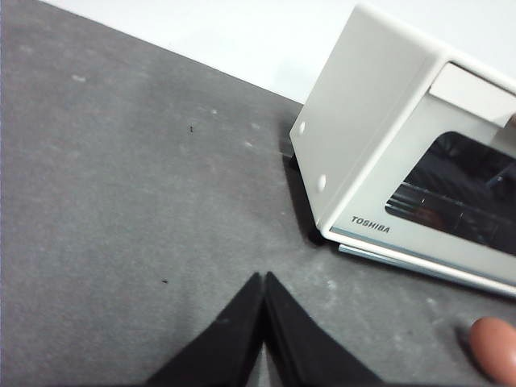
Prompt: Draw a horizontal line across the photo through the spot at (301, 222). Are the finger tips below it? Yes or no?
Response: Yes.

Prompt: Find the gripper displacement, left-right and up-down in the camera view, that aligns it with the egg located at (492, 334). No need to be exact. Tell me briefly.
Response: Adjust 201 mm right and 160 mm down.

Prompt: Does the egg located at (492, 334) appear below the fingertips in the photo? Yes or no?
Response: Yes.

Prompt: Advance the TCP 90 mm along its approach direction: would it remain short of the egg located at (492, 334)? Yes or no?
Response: yes

